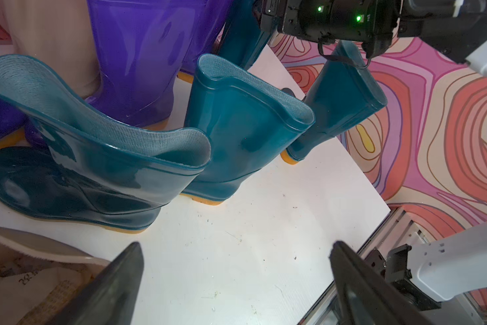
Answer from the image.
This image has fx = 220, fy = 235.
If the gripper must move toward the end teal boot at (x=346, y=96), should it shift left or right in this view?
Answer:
Right
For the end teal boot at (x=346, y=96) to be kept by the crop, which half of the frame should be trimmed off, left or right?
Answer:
Left
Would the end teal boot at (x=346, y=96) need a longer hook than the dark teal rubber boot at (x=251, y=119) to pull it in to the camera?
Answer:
Yes
